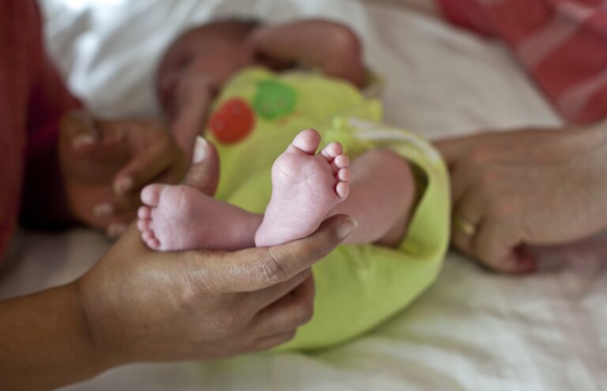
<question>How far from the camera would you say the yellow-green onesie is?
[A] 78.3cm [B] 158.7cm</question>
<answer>A</answer>
